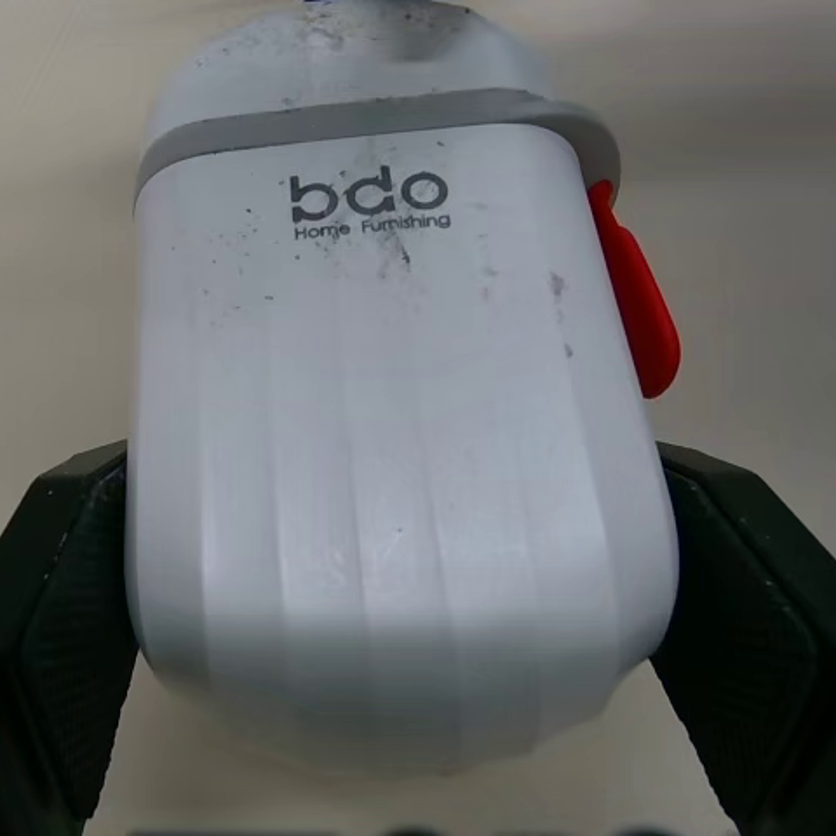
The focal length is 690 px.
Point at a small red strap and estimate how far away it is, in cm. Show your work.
Location: (652, 330)
Opposite edges: (609, 184), (667, 388)
Size in pixels = √((667 − 609)² + (388 − 184)²) = 212 px
Physical size ≈ 3.1 cm
Depth = focal length × physical size ÷ size in pixels = 690 × 3.1 ÷ 212 = 10.1 cm
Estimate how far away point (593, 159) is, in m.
0.095
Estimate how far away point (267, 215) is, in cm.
8.5
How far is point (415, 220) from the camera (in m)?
0.082
